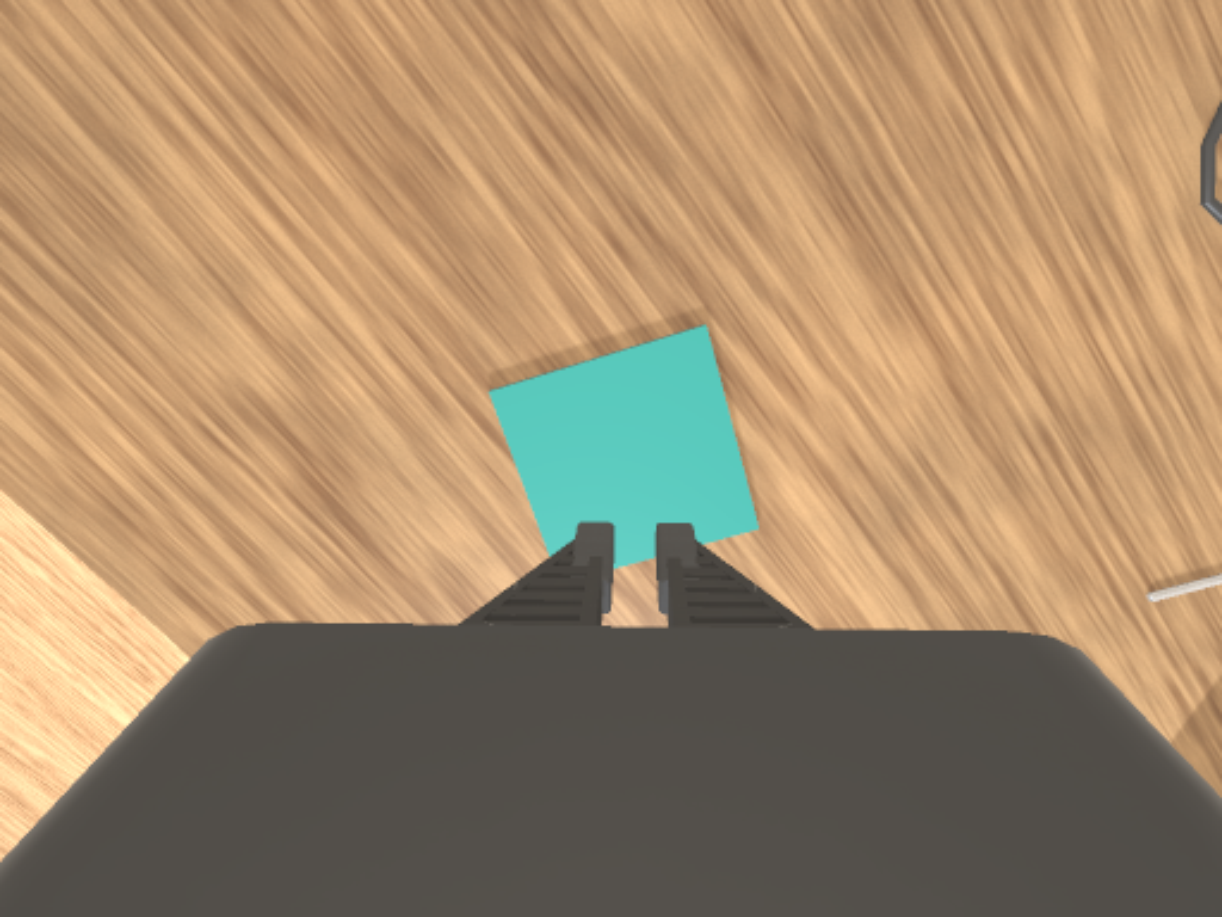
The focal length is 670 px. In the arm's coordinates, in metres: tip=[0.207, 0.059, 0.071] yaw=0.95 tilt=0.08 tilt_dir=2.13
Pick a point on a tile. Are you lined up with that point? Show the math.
Tile: at (628, 445)
Going straight down, the gripper lands at: (626, 424)
Error right in the image ≈ 0.001 m
Error up in the image ≈ -0.007 m
Image right, in the arm's axes = (cos(yaw), sin(yaw)) = (cos(0.95), sin(0.95)) = (0.582, 0.813)
Image up, in the arm's axes = (-sin(yaw), cos(yaw)) = (-0.813, 0.582)
Move = error right * image right + error up * image up = 0.001 * (0.582, 0.813) + (-0.007) * (-0.813, 0.582) = (0.006, -0.003) m
Target = tip + move = (0.207, 0.059) + (0.006, -0.003) = (0.213, 0.056) m
Distance to move = sqrt(0.006^2 + (-0.003)^2) = 0.007 m
Lined up (within 0.02 m)? 0.007 < 0.02, so yes
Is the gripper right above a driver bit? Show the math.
Driver bit: at (1185, 588)
Going straight down, the gripper lands at: (626, 424)
Error right in the image ≈ 0.197 m
Error up in the image ≈ -0.061 m
Image right, in the arm's axes = (cos(yaw), sin(yaw)) = (cos(0.95), sin(0.95)) = (0.582, 0.813)
Image up, in the arm's axes = (-sin(yaw), cos(yaw)) = (-0.813, 0.582)
Move = error right * image right + error up * image up = 0.197 * (0.582, 0.813) + (-0.061) * (-0.813, 0.582) = (0.164, 0.125) m
Target = tip + move = (0.207, 0.059) + (0.164, 0.125) = (0.371, 0.184) m
Distance to move = sqrt(0.164^2 + 0.125^2) = 0.206 m
Lined up (within 0.02 m)? 0.206 >= 0.02, so no
